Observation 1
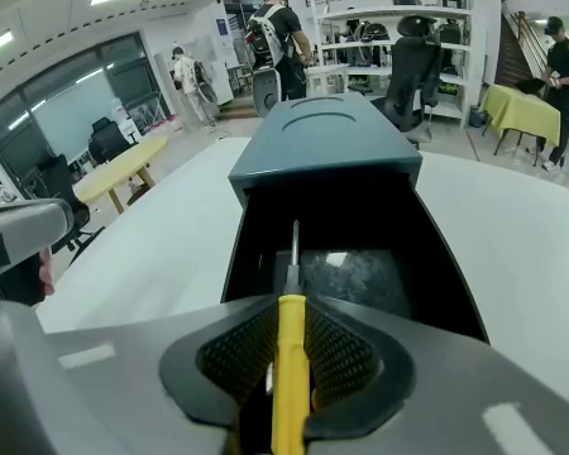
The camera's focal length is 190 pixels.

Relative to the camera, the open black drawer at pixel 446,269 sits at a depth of 0.09 m.
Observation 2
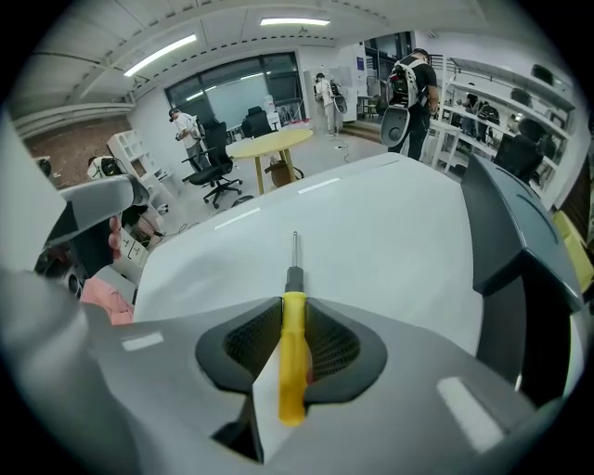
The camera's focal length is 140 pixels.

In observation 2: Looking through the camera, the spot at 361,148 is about 2.42 m away.
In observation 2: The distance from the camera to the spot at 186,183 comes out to 3.19 m.
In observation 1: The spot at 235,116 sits 3.61 m from the camera.
